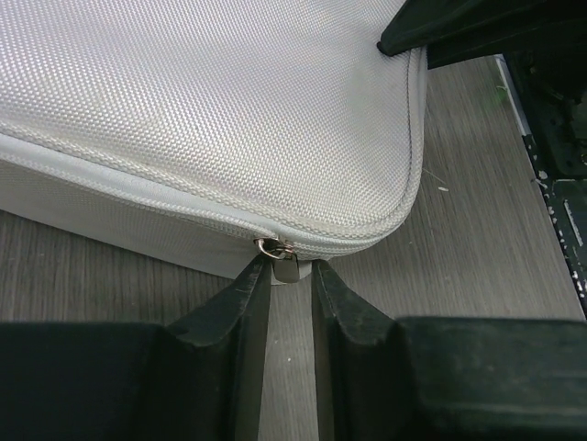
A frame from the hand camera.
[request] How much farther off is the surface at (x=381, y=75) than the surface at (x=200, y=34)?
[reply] Something like 3.0 cm.
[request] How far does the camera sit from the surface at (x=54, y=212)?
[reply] 15.3 cm from the camera.
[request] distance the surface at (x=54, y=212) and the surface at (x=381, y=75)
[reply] Looks like 15.9 cm.
